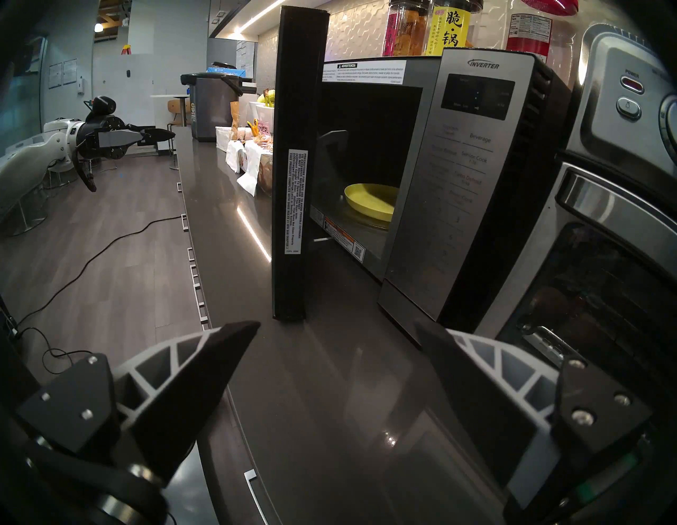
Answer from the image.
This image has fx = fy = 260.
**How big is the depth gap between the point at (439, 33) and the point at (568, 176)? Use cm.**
22.7

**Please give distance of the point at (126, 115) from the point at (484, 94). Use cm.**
558.2

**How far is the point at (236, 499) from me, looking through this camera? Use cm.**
68.4

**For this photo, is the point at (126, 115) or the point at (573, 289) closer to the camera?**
point at (573, 289)

